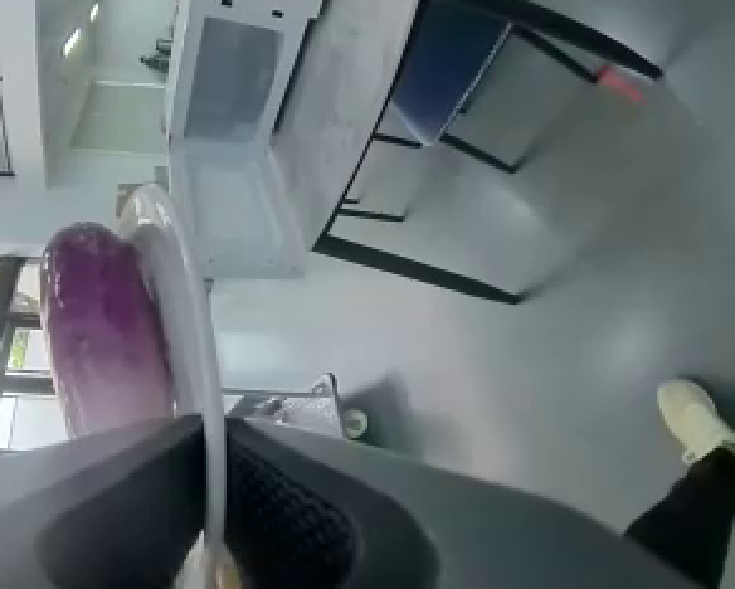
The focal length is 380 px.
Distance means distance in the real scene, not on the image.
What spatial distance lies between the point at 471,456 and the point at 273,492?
1290 millimetres

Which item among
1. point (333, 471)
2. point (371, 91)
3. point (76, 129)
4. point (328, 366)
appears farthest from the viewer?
point (76, 129)

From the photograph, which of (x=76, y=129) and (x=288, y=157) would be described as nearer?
(x=288, y=157)

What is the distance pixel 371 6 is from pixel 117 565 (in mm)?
670

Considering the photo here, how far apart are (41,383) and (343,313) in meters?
3.193

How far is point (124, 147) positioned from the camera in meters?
4.363

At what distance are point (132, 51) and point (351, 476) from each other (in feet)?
21.509

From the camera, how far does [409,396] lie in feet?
4.918

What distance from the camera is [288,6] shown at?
1.865ft

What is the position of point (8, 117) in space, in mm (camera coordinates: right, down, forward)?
(-4106, -2093, 2827)

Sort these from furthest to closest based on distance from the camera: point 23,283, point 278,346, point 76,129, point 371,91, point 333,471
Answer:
point 76,129 → point 23,283 → point 278,346 → point 371,91 → point 333,471

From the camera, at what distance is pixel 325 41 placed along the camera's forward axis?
2.022 feet

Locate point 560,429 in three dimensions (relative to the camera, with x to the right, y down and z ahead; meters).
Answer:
(0.506, 0.344, 1.007)

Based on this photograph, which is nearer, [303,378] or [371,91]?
[371,91]

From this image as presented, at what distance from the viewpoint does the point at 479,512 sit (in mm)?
75

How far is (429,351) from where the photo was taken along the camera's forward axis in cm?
144.0

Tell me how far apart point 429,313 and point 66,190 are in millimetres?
5001

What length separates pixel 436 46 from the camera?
74.5cm

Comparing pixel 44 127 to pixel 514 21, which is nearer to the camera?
pixel 514 21

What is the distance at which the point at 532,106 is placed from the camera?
1071mm

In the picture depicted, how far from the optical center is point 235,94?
696mm

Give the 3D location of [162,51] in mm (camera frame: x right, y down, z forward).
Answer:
(-2840, -3676, 4396)

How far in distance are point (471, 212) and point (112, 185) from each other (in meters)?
5.018
